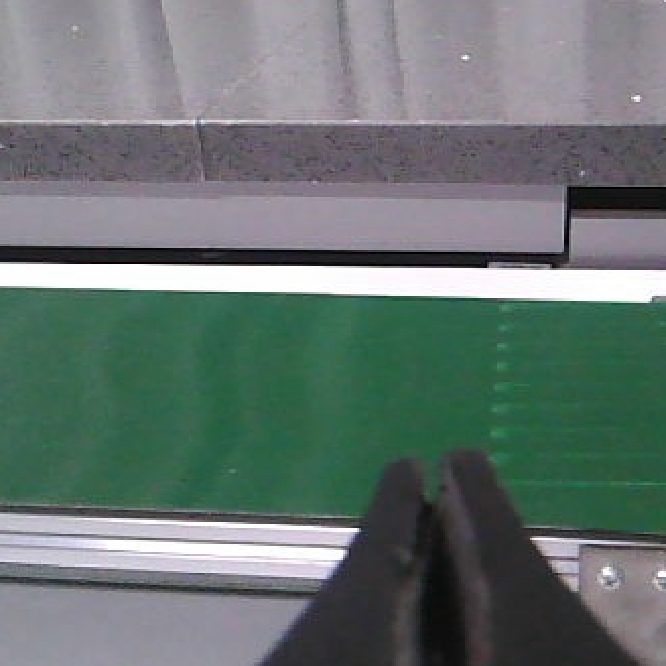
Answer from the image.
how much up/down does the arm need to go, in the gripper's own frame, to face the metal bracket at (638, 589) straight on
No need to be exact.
Around 0.12 metres down, I think.
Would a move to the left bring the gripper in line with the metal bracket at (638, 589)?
No.
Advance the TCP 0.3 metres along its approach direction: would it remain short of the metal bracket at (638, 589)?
No.
